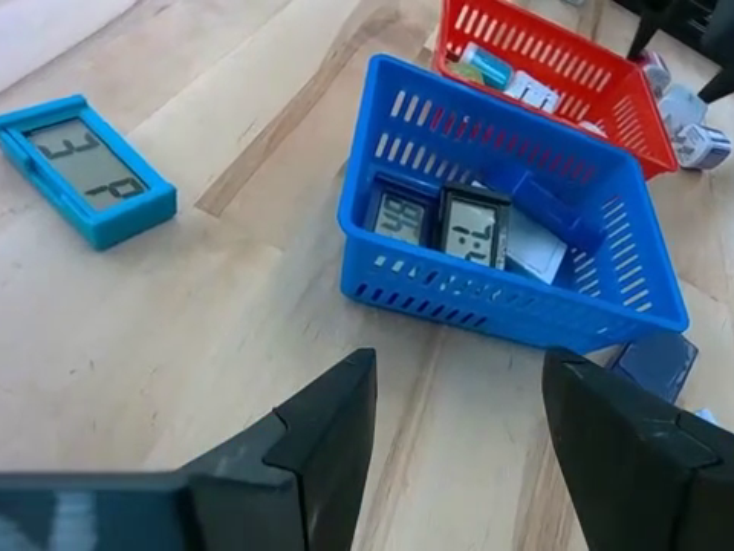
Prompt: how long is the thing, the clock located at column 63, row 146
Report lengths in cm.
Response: 6.5 centimeters

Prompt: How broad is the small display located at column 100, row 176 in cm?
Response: 2.1 centimeters

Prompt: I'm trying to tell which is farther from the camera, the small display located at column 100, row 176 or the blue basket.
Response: the blue basket

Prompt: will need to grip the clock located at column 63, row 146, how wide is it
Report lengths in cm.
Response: 3.8 centimeters

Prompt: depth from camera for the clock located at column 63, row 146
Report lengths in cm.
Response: 19.3 centimeters

